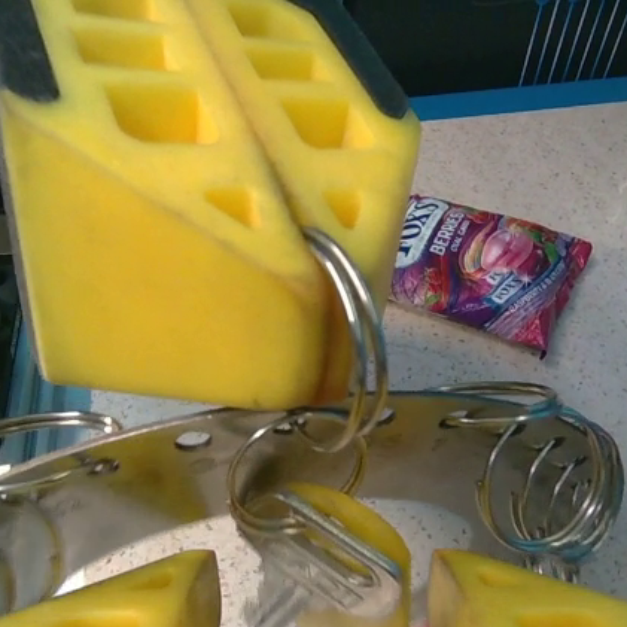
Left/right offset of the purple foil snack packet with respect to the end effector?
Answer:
right by 12.5 centimetres
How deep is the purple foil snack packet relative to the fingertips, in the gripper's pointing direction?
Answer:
approx. 32.7 centimetres
